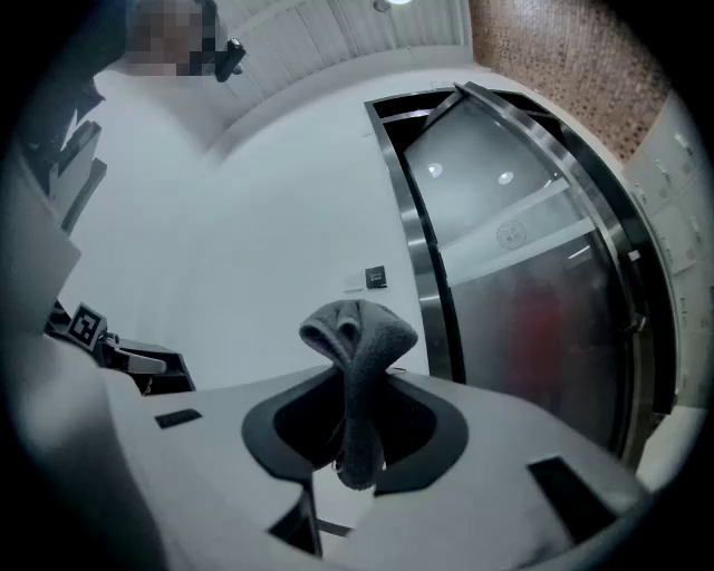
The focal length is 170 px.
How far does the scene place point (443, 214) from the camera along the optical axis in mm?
804

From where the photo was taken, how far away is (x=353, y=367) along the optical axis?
0.09m

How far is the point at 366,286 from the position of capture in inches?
27.29

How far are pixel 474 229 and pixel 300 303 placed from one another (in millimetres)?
943

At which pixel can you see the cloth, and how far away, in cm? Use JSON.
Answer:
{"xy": [358, 330], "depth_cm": 9.5}

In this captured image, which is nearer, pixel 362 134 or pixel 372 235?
pixel 372 235

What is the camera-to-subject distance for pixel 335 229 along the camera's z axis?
32.72 inches

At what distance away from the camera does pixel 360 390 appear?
8.4 centimetres

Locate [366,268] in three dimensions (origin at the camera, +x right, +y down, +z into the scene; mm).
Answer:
(38, -45, 719)

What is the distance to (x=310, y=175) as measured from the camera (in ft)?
3.42

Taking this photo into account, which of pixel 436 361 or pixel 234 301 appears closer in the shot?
pixel 436 361

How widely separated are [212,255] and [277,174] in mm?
870

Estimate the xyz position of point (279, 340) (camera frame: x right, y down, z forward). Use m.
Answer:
(-0.374, 0.297, 0.730)

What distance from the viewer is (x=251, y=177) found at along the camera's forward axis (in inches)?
52.56

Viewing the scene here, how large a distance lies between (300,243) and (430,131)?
1344mm

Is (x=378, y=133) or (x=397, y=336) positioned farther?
(x=378, y=133)

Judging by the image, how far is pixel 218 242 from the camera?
115.4cm

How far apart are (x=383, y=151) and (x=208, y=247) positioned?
5.320 feet
